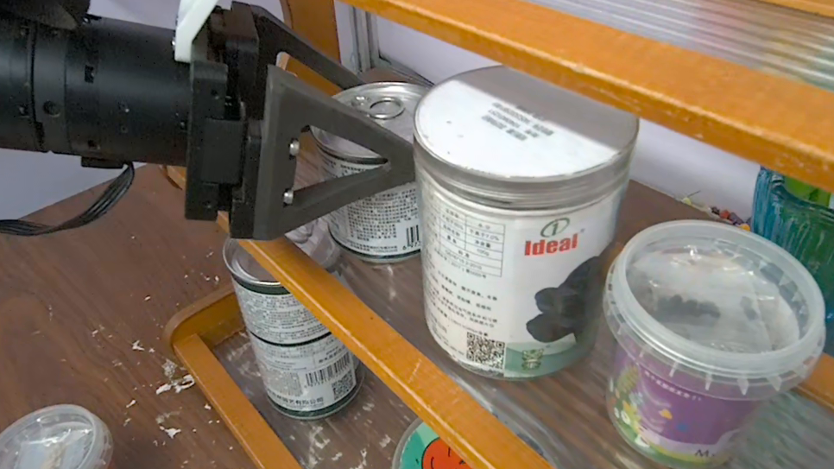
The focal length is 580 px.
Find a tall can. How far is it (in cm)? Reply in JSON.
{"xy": [306, 365], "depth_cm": 37.5}
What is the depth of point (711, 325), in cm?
19.1
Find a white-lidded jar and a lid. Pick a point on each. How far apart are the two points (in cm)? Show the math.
White-lidded jar: pixel (519, 149), depth ~ 20.4 cm
Lid: pixel (41, 466), depth ~ 33.9 cm
Difference across the image ~ 29.6 cm
Depth difference = 33.9 - 20.4 = 13.5 cm
Straight-line distance = sqrt(difference across the image**2 + depth difference**2) = sqrt(29.6**2 + 13.5**2) = 32.5 cm
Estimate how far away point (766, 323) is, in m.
0.191
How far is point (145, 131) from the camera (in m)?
0.235
